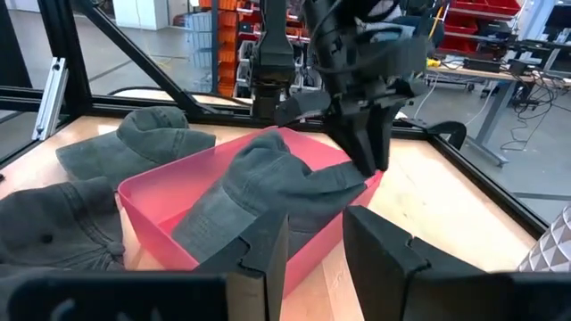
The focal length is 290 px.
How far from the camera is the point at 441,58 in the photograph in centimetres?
225.9

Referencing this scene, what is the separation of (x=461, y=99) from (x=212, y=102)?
13.959ft

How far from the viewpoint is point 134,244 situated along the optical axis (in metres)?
0.30

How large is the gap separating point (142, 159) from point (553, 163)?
350.7cm

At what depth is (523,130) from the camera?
334.4cm

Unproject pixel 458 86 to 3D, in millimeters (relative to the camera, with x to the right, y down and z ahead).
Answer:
(2706, -1238, 4596)

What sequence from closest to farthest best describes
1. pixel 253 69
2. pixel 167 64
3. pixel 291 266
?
1. pixel 291 266
2. pixel 253 69
3. pixel 167 64

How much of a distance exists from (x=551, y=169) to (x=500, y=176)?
0.67m

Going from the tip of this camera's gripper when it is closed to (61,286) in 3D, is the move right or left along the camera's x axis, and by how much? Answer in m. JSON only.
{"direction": "left", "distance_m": 0.039}

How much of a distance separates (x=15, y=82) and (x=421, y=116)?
3.73m

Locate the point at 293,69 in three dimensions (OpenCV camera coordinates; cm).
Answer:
(0.9, -17.9, 54.8)

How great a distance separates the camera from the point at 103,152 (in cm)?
38.6

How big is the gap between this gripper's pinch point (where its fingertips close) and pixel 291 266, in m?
0.14

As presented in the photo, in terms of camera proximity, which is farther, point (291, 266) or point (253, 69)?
point (253, 69)

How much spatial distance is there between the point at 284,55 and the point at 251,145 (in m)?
0.27

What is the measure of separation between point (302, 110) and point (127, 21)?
16.246 ft

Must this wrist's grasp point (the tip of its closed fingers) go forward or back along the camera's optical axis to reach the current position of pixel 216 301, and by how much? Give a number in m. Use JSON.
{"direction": "back", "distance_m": 0.072}

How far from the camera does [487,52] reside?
275.9 centimetres

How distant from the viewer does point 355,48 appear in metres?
0.29

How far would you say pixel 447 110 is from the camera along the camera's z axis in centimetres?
348.1

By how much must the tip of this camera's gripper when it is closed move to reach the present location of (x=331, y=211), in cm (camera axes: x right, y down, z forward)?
(3.3, 3.0, 18.5)

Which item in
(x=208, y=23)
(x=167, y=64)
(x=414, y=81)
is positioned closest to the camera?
(x=414, y=81)

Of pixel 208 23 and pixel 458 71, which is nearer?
pixel 458 71

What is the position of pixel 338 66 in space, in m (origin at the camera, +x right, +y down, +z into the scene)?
(0.051, -0.098, 0.292)

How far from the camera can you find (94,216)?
309 mm

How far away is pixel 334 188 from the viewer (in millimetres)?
293

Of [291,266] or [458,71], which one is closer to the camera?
[291,266]
